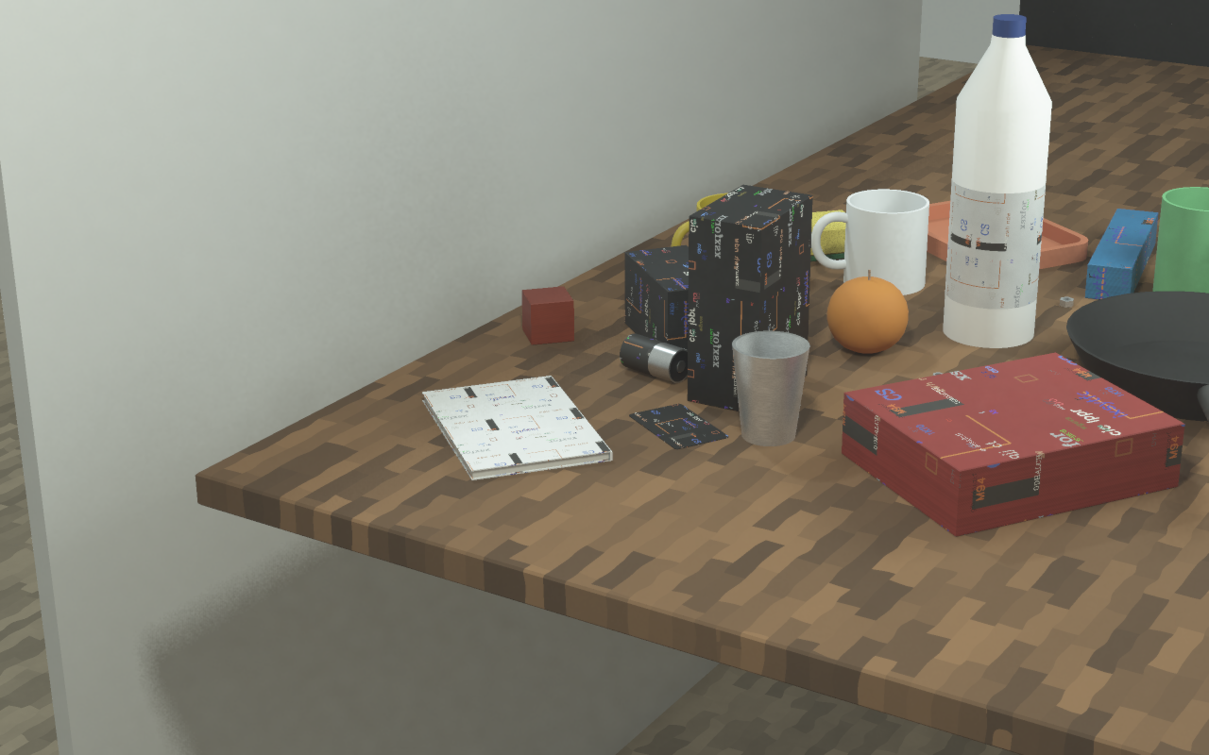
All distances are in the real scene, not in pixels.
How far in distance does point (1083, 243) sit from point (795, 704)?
1.029 meters

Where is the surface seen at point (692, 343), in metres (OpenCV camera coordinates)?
(0.079, -0.031, 1.814)

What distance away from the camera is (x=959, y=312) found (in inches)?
77.11

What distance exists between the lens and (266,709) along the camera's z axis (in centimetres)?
214.8

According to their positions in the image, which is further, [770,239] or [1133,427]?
[770,239]

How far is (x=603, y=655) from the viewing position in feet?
9.057

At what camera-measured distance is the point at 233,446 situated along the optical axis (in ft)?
6.621

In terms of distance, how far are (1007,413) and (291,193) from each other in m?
0.762

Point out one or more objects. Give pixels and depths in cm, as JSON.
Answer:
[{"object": "mug", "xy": [881, 238], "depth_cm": 207.0}, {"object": "card", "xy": [678, 426], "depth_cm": 178.4}]

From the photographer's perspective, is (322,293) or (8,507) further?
(8,507)

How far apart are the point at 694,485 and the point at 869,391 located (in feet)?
0.562

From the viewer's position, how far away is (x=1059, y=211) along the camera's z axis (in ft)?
7.723

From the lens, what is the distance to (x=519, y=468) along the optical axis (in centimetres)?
169.6

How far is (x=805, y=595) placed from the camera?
149.4 cm

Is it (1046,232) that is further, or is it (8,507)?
(8,507)

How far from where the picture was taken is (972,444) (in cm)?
160.4

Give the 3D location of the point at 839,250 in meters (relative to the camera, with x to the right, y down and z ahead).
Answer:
(0.254, -0.137, 2.198)

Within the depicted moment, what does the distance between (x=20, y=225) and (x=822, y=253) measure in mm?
819
